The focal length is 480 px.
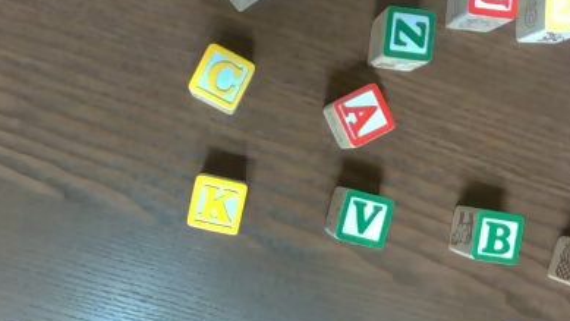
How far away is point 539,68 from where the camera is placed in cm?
32.9

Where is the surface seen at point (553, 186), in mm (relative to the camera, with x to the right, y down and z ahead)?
(181, 18, 331)

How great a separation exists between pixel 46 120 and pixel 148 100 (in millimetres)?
65

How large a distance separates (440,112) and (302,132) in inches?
3.63

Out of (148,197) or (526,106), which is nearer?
(148,197)

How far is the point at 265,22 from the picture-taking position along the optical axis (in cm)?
30.6

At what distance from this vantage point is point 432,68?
0.320 metres

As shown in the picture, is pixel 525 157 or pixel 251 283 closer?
pixel 251 283

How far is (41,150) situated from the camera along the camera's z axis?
11.31 inches

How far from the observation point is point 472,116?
323mm

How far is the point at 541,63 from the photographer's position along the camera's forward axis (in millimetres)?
330

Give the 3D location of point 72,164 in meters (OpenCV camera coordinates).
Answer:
(-0.133, 0.003, 0.290)

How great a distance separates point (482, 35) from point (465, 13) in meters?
0.036

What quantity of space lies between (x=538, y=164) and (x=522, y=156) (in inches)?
0.51

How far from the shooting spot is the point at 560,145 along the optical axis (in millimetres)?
332

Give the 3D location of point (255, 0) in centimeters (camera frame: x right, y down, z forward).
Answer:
(-1.9, -9.9, 30.1)

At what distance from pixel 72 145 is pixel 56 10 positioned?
0.274 ft

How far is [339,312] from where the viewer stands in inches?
12.29

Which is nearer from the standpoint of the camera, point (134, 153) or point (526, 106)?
point (134, 153)

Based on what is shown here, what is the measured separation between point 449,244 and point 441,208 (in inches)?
0.94

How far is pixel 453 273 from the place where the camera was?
1.057 ft
